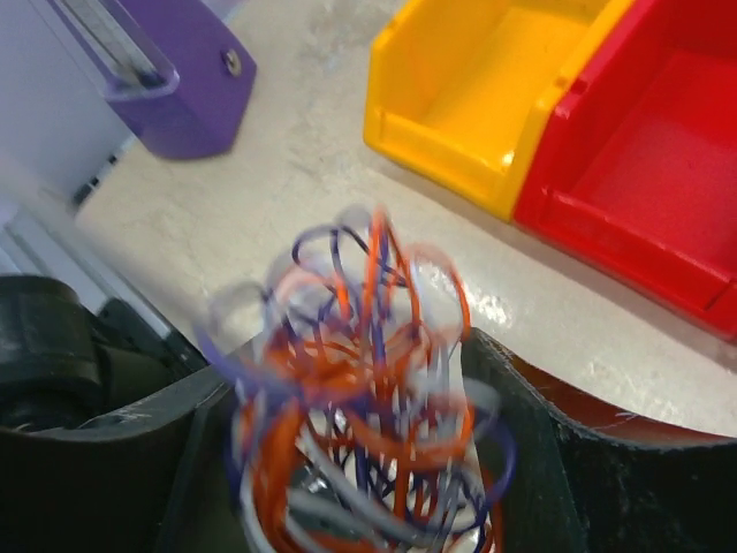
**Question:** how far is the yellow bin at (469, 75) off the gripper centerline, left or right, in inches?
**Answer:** Right: 2.7 in

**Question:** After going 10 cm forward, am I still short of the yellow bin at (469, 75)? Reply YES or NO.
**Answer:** YES

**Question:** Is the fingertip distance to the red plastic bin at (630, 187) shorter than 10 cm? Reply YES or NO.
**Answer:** NO

